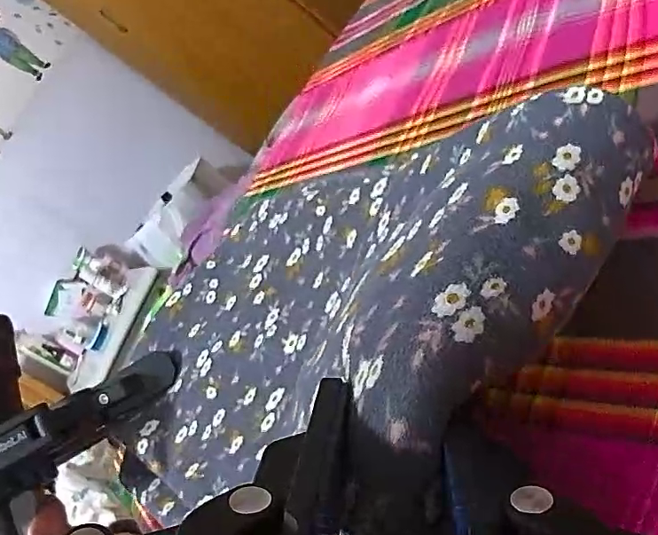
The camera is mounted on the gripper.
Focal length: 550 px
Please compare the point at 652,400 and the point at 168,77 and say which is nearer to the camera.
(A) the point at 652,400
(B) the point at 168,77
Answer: (A) the point at 652,400
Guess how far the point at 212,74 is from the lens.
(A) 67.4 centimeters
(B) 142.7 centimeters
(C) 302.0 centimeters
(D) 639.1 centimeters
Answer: (B) 142.7 centimeters
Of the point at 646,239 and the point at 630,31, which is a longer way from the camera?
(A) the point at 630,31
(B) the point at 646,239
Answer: (A) the point at 630,31
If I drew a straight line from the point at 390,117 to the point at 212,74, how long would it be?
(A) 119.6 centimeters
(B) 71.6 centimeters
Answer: (A) 119.6 centimeters
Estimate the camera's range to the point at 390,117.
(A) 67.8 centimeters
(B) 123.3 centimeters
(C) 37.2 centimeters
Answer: (C) 37.2 centimeters
